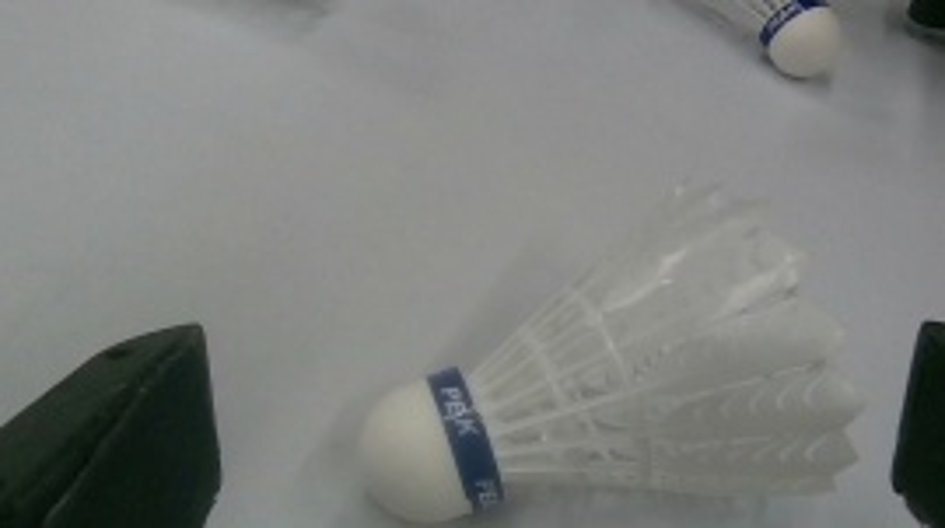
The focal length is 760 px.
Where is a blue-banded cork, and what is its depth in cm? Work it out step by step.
Position in the image: (421, 452)
Edges: (404, 387), (448, 520)
Size in the image = √((448 - 404)² + (520 - 387)²) = 140 px
Actual size ≈ 2.4 cm
Distance from the camera = focal length · actual size / size in the image = 760 · 2.4 / 140 = 13.0 cm
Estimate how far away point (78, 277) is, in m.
0.171
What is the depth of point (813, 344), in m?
0.118
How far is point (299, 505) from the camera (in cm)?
14.2
